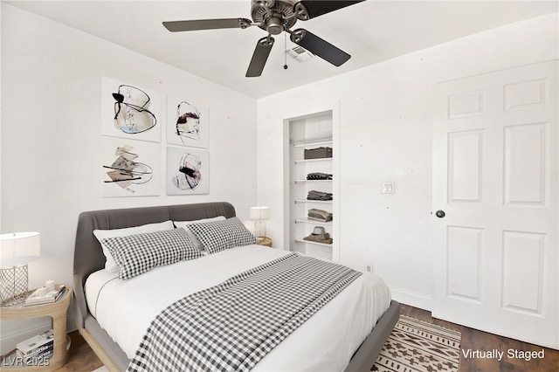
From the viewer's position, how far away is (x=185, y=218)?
112 inches

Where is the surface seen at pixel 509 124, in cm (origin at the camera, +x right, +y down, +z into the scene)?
(191, -51, 210)

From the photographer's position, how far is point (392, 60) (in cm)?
272

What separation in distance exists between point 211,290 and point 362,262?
1977mm

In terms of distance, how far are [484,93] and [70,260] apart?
152 inches

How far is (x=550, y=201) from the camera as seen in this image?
77.4 inches

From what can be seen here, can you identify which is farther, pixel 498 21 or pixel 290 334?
pixel 498 21

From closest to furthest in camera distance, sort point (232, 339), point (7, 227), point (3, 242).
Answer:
point (232, 339) < point (3, 242) < point (7, 227)

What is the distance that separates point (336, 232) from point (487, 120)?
1.84m

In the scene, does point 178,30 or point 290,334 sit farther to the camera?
point 178,30

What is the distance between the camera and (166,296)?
1.52m

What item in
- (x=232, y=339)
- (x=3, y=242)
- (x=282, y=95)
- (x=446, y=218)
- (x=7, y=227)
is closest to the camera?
(x=232, y=339)

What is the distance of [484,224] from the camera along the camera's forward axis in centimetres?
221

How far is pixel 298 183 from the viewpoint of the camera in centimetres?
402

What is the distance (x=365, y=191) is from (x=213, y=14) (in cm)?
227

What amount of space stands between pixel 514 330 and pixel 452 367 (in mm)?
822

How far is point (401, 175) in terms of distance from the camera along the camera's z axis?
269cm

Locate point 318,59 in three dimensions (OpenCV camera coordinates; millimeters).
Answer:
(411, -1336, 2678)

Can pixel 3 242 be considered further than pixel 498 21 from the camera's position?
No

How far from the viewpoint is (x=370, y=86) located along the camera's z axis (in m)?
2.87

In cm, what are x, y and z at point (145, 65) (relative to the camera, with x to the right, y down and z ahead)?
(-139, -125, 263)

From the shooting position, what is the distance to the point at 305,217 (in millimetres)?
4012

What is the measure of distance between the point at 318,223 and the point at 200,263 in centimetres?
196
